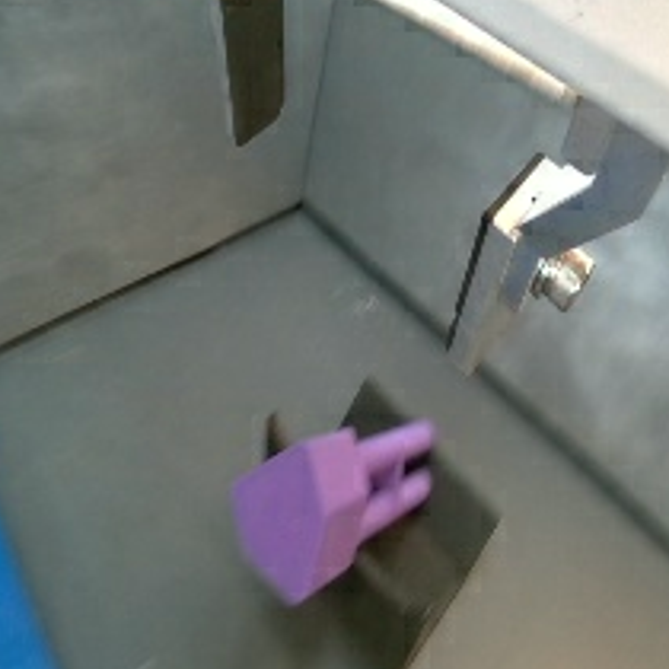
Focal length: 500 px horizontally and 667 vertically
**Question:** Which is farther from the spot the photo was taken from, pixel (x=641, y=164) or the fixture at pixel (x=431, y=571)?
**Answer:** fixture at pixel (x=431, y=571)

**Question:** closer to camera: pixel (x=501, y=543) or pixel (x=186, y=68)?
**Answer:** pixel (x=501, y=543)

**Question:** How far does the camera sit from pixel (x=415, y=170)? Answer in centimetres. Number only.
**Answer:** 52

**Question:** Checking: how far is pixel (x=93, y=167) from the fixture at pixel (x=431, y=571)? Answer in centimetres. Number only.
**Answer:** 37

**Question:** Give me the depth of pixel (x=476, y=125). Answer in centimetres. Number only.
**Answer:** 50

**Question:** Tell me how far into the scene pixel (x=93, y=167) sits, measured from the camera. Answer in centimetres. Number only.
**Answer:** 43

